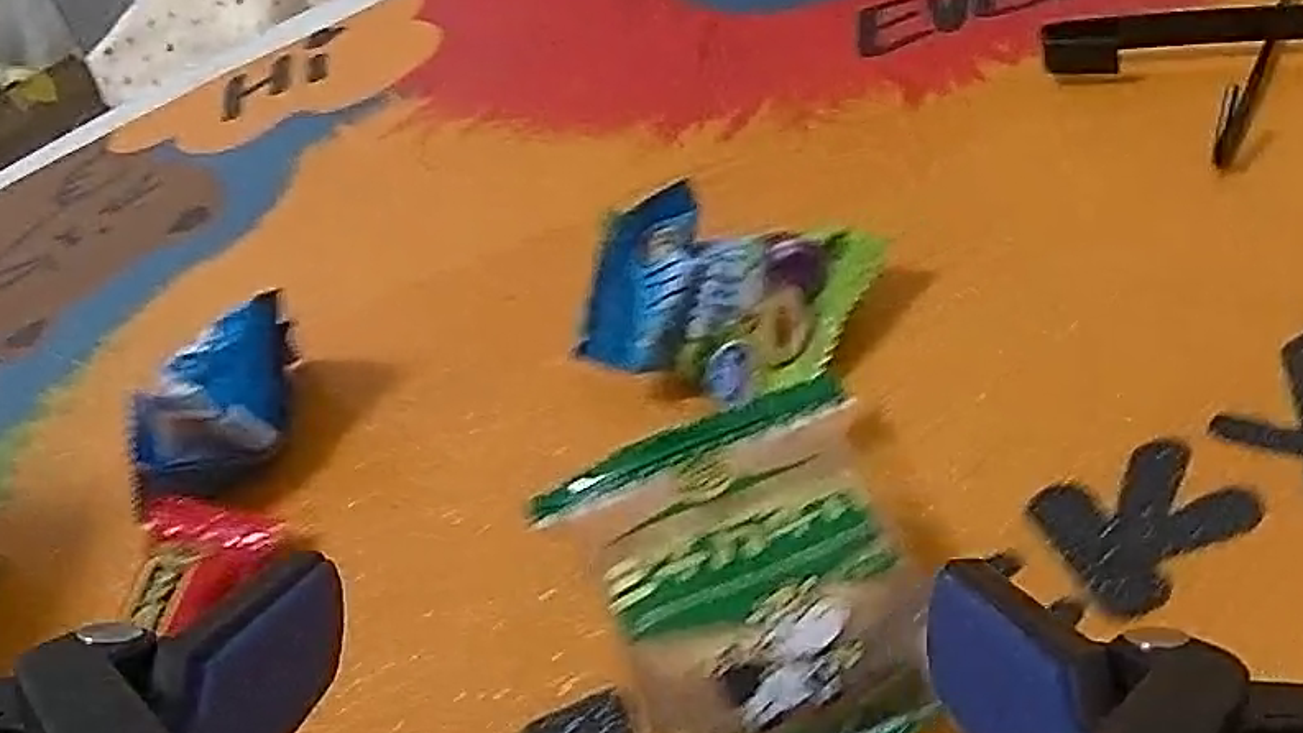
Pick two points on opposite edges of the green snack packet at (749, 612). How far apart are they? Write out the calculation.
True size ~ 4.8 cm
Edges: (627, 663), (902, 550)
Size in the image = sqrt((902 - 627)**2 + (663 - 550)**2) = 297 px
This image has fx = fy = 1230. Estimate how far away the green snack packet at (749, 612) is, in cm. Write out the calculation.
Depth = focal length * true size / size in the image = 1230 * 4.8 / 297 = 19.9 cm
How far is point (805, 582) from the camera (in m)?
0.19
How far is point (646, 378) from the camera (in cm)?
27.5
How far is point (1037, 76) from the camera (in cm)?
30.8
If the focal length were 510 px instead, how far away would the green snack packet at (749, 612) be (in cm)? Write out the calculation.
Depth = focal length * true size / size in the image = 510 * 4.8 / 297 = 8.2 cm
